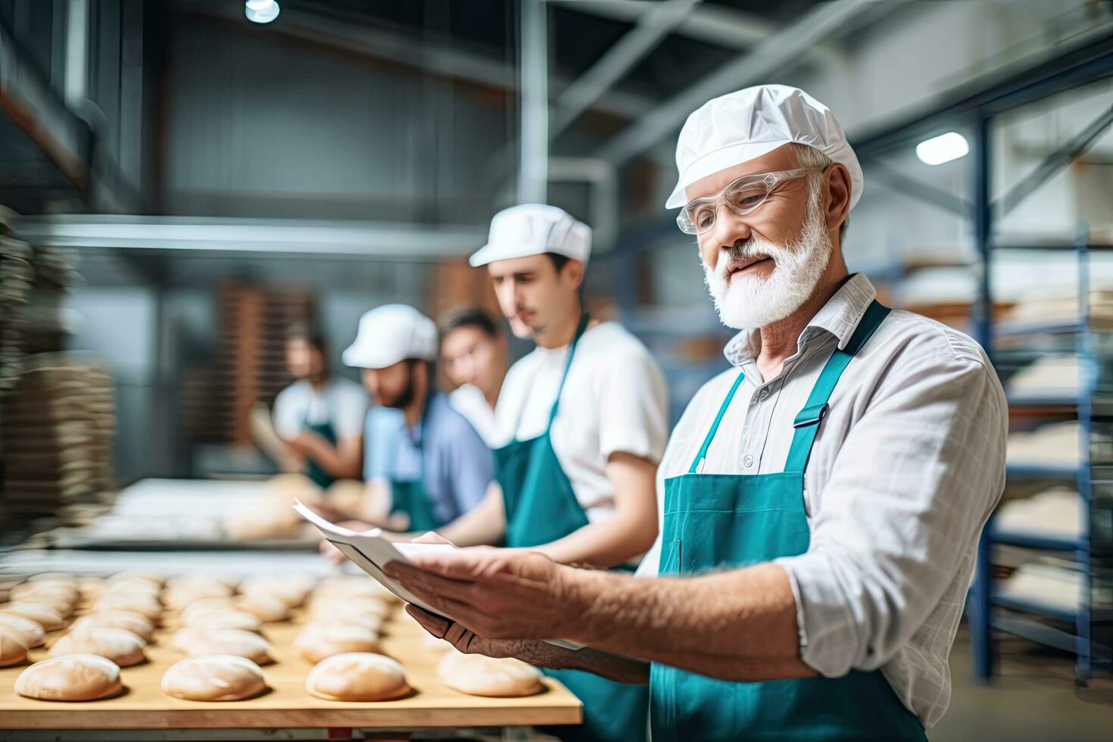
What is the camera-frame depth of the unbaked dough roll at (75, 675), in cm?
147.9
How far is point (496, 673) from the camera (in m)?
1.581
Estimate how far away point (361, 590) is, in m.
2.535
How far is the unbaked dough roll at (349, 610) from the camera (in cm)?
224.6
